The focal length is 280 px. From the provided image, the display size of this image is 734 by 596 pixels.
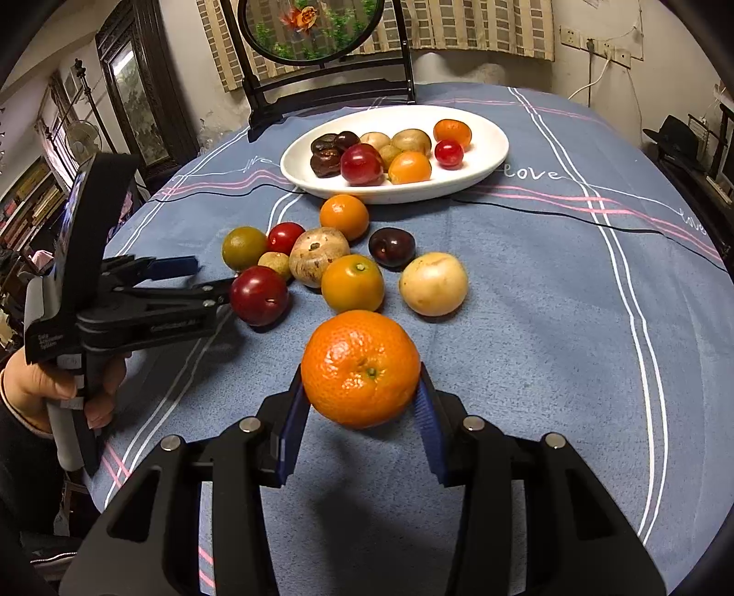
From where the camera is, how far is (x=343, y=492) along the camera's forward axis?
0.112 meters

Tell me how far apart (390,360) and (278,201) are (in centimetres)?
23.3

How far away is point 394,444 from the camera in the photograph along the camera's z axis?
0.407 feet

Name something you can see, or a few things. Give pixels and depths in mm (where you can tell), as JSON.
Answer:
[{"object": "black mirror stand", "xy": [321, 98]}, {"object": "thin black cable", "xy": [552, 213]}, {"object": "plum", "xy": [259, 295], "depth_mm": 166}, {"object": "large orange mandarin", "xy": [361, 368], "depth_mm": 92}, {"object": "white oval dish", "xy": [486, 151], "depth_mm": 258}]

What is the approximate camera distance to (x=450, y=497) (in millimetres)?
102

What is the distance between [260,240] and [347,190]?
0.261 feet

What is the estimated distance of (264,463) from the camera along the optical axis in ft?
0.206

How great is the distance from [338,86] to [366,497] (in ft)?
2.095

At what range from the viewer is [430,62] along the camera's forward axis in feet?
2.607

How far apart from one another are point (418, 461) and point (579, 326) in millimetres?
125

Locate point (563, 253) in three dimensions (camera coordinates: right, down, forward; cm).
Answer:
(14.9, -3.4, 17.1)

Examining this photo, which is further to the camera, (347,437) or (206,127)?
(206,127)

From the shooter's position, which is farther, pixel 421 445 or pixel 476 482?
pixel 421 445

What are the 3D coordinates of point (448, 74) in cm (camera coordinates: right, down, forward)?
(34.0, -89.3, 82.0)

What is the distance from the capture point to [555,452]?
5.6 cm

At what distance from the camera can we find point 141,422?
146mm

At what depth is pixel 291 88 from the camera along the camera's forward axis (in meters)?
1.019

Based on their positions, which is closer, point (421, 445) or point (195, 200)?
point (421, 445)
